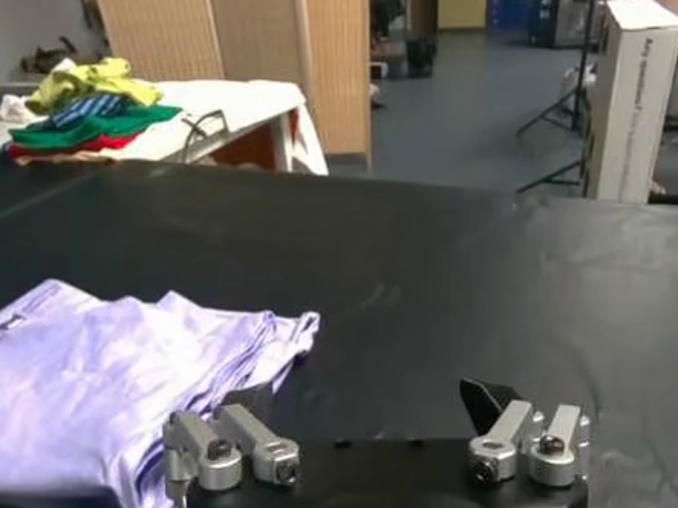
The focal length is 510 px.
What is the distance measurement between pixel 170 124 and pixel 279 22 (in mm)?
1445

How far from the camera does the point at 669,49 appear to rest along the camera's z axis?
1065mm

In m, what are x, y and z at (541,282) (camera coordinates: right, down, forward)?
(0.184, 0.026, 0.454)

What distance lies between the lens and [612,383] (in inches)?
13.53

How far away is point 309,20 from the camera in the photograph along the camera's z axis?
2.374 metres

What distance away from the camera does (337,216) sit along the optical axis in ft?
2.010

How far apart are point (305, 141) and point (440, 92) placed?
3.317m

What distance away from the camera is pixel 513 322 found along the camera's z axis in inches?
16.20

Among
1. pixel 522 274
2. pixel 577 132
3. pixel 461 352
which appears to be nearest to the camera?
pixel 461 352

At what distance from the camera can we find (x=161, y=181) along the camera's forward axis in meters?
0.780

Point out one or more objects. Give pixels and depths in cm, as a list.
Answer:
- shirt (80, 389): 32.6 cm

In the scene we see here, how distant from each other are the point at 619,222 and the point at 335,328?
0.333 m

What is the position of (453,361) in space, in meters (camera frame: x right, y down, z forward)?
(0.087, 0.082, 0.378)

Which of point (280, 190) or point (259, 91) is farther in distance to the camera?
point (259, 91)

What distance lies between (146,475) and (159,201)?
509 millimetres

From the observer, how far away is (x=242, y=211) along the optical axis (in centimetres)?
65.3

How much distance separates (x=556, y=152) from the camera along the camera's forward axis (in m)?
3.001

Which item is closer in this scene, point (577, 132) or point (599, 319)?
point (599, 319)
